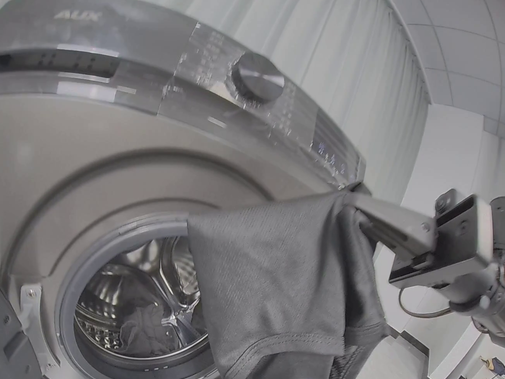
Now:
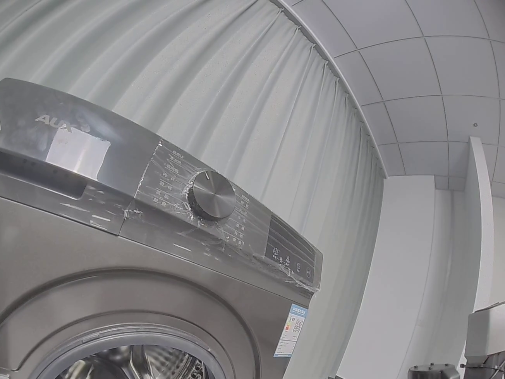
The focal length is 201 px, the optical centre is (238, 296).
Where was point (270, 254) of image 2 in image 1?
[316, 148]
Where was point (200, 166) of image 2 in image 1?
[242, 48]
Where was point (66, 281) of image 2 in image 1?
[99, 168]
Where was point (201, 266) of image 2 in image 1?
[245, 151]
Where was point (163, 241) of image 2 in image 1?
[205, 121]
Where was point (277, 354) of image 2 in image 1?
hidden
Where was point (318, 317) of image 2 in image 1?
hidden
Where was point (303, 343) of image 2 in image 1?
hidden
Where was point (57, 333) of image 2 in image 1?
[91, 228]
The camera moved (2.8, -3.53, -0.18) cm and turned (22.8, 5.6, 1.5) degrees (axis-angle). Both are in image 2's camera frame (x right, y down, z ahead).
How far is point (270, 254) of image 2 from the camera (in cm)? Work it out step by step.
Same point in image 1: (316, 148)
Lens distortion: too large to triangulate
Depth ≈ 29.8 cm
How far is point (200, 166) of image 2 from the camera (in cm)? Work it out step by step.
Same point in image 1: (242, 48)
Lens distortion: too large to triangulate
Depth ≈ 21.4 cm
